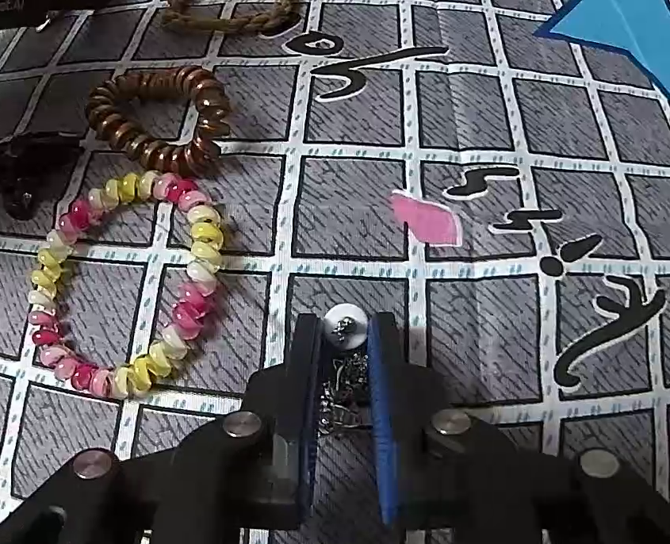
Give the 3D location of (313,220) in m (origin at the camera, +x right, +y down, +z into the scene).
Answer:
(-0.006, -0.016, 0.147)

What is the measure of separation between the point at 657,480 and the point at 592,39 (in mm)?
186

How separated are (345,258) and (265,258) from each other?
0.92 inches

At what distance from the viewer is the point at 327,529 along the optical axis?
112mm

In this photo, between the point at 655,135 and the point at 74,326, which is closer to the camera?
the point at 74,326

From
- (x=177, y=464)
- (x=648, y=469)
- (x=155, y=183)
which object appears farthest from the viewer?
(x=155, y=183)

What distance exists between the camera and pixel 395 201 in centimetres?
14.9

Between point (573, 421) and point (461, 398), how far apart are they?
34 millimetres

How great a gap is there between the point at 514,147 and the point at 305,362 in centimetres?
10.7

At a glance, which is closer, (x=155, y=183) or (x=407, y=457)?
(x=407, y=457)

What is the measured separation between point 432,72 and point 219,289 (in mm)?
112

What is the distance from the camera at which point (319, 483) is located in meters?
0.12

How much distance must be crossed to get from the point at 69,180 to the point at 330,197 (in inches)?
3.69

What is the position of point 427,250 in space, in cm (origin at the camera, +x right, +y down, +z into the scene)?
(2.7, -0.6, 14.3)

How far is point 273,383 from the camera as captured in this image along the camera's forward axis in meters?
0.10

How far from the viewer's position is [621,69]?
0.18m

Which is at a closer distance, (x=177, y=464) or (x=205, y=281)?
(x=177, y=464)

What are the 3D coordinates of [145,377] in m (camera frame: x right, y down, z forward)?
(-0.051, 0.030, 0.123)

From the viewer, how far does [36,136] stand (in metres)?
0.15

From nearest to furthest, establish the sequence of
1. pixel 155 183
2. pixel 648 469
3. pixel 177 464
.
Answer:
pixel 177 464
pixel 648 469
pixel 155 183

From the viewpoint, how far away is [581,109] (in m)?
0.17

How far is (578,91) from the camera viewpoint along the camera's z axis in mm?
169

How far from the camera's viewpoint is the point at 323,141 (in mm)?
159
